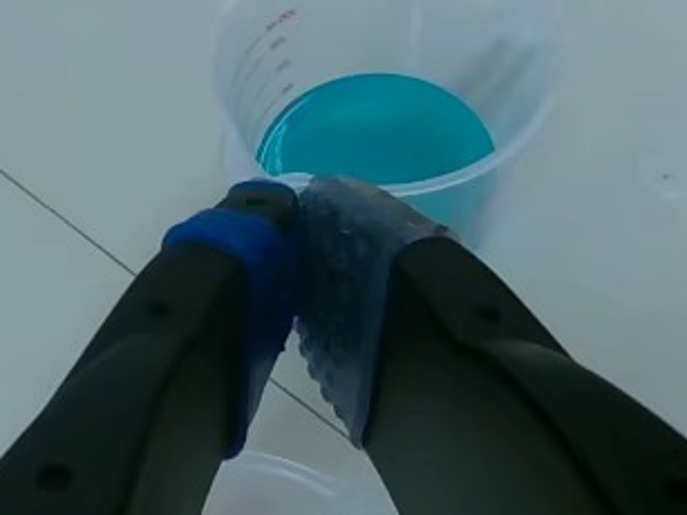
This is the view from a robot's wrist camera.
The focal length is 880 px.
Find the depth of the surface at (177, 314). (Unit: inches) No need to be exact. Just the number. 4
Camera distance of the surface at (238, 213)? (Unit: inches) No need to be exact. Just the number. 5
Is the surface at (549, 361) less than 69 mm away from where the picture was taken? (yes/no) No.
